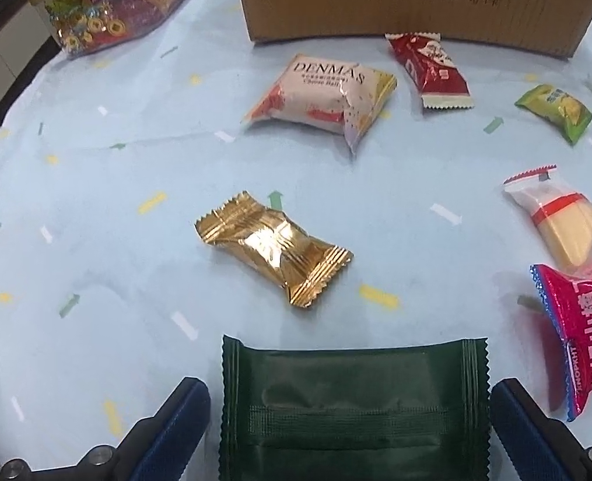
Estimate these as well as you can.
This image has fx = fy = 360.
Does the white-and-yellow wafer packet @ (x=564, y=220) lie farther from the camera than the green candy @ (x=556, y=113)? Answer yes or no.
No
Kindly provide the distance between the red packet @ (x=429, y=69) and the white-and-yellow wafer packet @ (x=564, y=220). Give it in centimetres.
About 9.9 cm, straight-line.
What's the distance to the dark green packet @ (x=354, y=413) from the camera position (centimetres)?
Close to 10.6 cm.
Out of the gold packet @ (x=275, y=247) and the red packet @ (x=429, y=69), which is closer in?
The gold packet, I think.
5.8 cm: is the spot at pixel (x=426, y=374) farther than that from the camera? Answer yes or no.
Yes
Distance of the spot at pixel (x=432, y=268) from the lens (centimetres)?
Somewhere near 13.0 cm.
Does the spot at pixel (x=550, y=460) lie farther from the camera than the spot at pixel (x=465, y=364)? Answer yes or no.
No
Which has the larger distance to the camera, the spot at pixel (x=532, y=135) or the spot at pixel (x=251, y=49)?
The spot at pixel (x=251, y=49).
